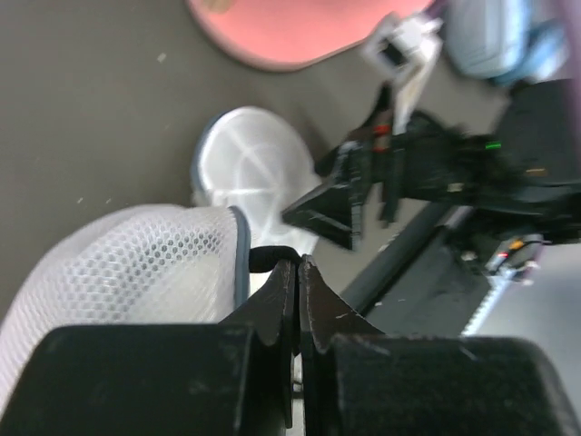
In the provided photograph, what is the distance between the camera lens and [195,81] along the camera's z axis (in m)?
0.348

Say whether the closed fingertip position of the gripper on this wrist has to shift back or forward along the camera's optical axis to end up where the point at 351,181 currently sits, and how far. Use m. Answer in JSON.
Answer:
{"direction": "forward", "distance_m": 0.105}

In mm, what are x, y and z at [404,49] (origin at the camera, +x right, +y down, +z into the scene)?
(71, -110, 228)

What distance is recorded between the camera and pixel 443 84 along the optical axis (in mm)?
499

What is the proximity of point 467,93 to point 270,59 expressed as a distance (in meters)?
0.320

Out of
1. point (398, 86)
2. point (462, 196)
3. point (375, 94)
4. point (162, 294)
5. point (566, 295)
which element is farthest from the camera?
point (566, 295)

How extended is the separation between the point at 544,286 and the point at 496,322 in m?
0.125

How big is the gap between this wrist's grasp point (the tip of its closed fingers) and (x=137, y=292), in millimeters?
76

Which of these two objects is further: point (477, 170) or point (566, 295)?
point (566, 295)

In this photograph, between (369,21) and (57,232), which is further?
(369,21)

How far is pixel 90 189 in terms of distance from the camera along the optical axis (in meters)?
0.298

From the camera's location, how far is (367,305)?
0.405m

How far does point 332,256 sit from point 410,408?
36.0 cm

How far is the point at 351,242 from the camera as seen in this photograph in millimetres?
289

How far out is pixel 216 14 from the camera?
339mm

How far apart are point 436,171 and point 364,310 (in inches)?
7.70

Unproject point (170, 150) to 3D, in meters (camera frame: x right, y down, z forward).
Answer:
(-0.117, -0.064, 0.330)

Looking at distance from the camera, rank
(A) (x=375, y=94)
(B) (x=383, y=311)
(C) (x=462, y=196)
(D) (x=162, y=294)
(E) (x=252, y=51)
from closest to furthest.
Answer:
(D) (x=162, y=294) → (C) (x=462, y=196) → (E) (x=252, y=51) → (B) (x=383, y=311) → (A) (x=375, y=94)

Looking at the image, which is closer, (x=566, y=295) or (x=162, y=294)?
(x=162, y=294)

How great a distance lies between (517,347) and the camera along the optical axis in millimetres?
33

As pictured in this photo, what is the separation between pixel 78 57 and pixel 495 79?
1.774 ft

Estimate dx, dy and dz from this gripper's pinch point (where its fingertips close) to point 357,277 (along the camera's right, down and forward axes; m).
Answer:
(0.069, 0.047, 0.253)

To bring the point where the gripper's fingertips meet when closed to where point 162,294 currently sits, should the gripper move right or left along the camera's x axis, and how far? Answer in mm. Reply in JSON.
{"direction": "left", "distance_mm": 62}

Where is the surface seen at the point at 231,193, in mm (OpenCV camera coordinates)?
(-58, -23, 321)

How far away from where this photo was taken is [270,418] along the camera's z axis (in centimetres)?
6.1

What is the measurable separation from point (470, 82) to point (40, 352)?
0.608 meters

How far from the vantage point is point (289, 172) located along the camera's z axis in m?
0.359
